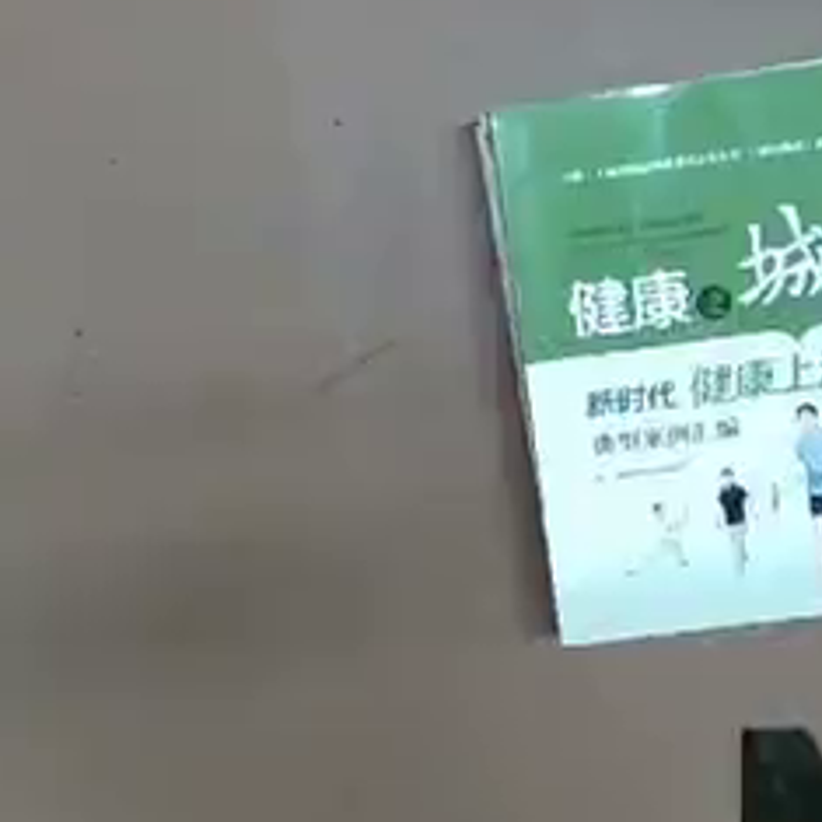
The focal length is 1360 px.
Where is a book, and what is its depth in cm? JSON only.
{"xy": [697, 239], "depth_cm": 59.2}
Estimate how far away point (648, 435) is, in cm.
59.7
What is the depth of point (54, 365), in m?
0.636
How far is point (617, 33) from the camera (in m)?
0.629
